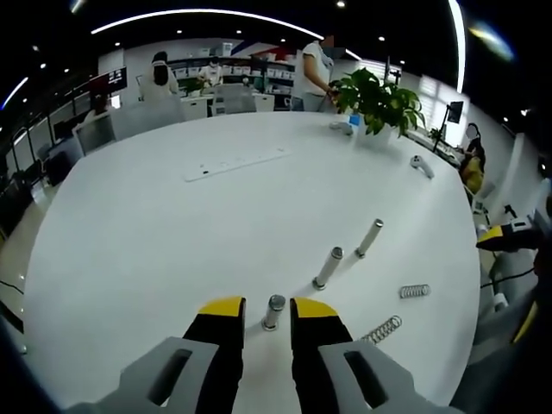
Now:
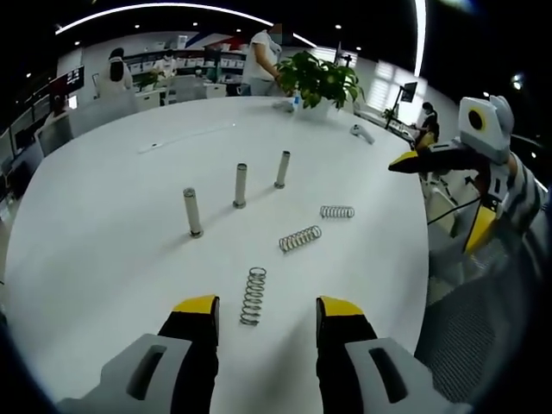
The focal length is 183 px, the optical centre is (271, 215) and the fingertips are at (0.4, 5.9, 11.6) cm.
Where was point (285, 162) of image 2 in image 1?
[375, 232]
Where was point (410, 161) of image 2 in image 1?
[496, 240]
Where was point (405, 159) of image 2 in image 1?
[492, 238]
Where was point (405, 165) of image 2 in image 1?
[491, 243]
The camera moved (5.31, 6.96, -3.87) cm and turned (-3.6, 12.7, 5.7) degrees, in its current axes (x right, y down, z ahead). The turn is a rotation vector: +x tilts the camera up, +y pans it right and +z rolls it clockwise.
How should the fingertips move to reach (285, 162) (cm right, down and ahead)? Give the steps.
In image 1: (375, 232)
Lens distortion: large, but it has little effect on this depth
Without the rotation = (375, 232) rotated by (3.6, -12.7, -5.7) degrees = (327, 212)
Disparity in y = 212 - 162 = 50 px
Pixels from centre = 212 - 215 = -3 px
Depth = (focal length * move down - pixels from centre * move ahead) / disparity = (183 * 6.96 - (-3) * (-3.87)) / 50 = (1273.68 - 11.61) / 50 = 1262.07 / 50 = 25.2 cm
Right of the camera ≈ 2.0 cm
Down from the camera ≈ -7.5 cm
Offset = (right, down, depth) - fingertips = (2.0, -7.5, 25.2) - (0.4, 5.9, 11.6) = (1.6, -13.4, 13.6) cm
Between the fingers? no
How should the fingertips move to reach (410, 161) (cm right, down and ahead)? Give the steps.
In image 1: (496, 240)
Lens distortion: too large to triangulate
Estimated depth ≈ 18.2 cm
Right of the camera ≈ 18.4 cm
Down from the camera ≈ -7.1 cm
Offset = (right, down, depth) - fingertips = (18.4, -7.1, 18.2) - (0.4, 5.9, 11.6) = (18.0, -13.0, 6.6) cm
Between the fingers? no
